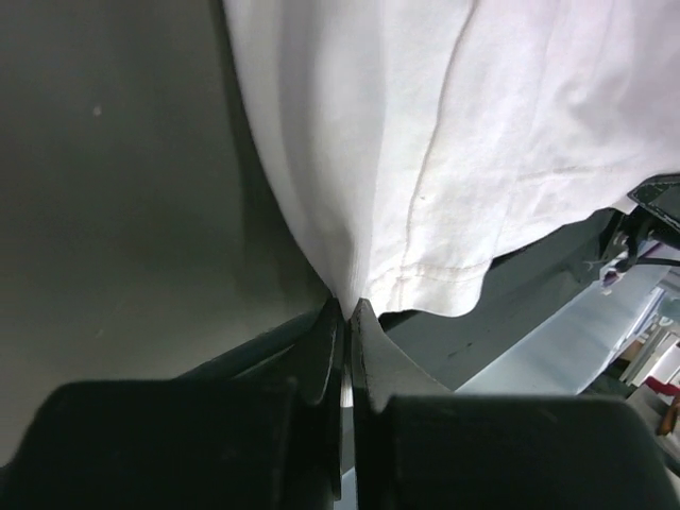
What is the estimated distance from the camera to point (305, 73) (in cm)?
10.1

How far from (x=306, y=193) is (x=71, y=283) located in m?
0.064

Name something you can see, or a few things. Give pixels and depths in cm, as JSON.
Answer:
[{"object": "white cloth", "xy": [446, 138], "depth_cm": 14.7}]

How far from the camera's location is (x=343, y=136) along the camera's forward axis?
0.370ft

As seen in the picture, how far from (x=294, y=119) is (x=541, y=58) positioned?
10.2cm

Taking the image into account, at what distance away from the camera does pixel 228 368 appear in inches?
6.02

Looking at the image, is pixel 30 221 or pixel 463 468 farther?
pixel 30 221

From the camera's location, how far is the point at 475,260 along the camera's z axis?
0.587ft

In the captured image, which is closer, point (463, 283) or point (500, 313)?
point (463, 283)

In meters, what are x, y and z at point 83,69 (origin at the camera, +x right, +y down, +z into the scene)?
(-0.051, -0.036, 0.079)

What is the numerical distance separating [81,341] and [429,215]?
0.407 ft

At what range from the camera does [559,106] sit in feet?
0.609

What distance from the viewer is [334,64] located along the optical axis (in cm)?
10.2

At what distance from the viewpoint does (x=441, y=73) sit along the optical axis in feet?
0.436

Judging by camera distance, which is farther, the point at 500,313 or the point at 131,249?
the point at 500,313

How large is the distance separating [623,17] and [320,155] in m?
0.163

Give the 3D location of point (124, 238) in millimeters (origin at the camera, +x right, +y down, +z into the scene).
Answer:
(-55, -4, 102)

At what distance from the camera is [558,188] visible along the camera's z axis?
21.0 cm
